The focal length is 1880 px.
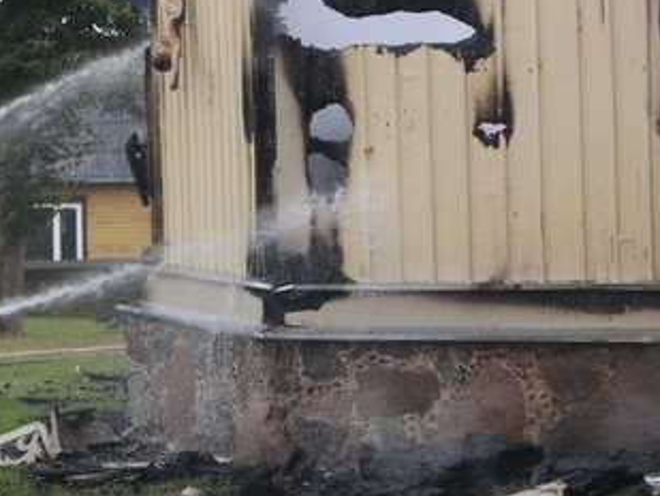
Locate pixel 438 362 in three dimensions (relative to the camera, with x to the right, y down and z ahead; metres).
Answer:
(0.62, 0.66, 10.94)

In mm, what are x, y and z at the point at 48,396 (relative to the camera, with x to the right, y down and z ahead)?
(-2618, 1382, 17397)

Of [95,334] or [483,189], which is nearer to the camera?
[483,189]

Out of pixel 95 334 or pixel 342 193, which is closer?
pixel 342 193

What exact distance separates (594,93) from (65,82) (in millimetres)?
17029

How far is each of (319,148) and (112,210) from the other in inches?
1336

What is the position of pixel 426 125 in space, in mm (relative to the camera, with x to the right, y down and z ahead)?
(562, -720, 11046)

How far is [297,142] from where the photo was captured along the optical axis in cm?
1133

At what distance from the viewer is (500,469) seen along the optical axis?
421 inches

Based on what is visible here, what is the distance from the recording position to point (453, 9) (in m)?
11.1

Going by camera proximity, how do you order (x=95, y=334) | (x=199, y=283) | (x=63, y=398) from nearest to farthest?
1. (x=199, y=283)
2. (x=63, y=398)
3. (x=95, y=334)

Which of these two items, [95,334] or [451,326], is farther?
[95,334]

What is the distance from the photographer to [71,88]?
27.7 meters

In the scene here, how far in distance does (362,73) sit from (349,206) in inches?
31.1

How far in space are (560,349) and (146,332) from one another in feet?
12.8

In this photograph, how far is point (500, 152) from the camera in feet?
36.2

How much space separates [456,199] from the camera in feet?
36.3

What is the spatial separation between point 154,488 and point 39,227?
18463mm

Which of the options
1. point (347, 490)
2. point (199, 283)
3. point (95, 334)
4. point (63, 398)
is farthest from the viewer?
point (95, 334)

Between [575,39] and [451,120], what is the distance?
0.86m

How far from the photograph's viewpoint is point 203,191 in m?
12.9

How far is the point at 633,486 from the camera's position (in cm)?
1017

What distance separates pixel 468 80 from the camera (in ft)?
36.1
